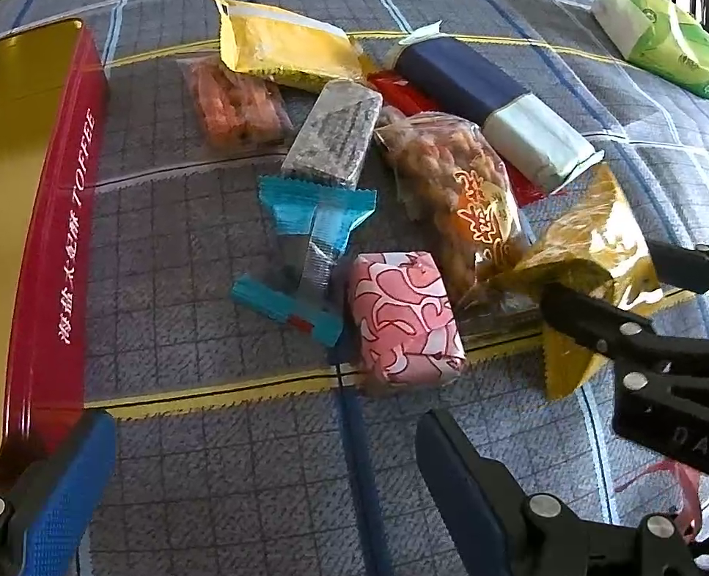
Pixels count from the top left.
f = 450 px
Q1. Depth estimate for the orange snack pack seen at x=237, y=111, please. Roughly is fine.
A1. Looks like 0.19 meters.

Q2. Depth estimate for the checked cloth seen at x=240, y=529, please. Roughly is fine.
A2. Looks like 0.13 meters.

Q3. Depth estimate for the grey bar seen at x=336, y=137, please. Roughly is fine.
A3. Looks like 0.17 meters.

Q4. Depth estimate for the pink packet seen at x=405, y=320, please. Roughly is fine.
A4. Looks like 0.15 meters.

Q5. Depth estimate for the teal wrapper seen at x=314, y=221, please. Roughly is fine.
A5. Looks like 0.16 meters.

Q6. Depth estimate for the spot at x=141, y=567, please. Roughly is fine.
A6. Looks like 0.12 meters.

